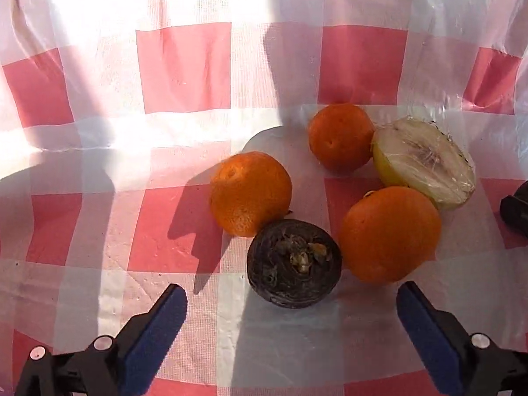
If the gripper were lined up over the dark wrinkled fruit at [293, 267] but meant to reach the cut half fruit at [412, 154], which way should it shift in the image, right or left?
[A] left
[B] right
[B] right
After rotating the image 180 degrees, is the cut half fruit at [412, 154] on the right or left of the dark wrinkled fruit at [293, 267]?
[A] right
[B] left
[B] left
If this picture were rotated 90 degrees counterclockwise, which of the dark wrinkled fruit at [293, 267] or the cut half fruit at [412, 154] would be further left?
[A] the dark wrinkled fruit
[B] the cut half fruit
[B] the cut half fruit
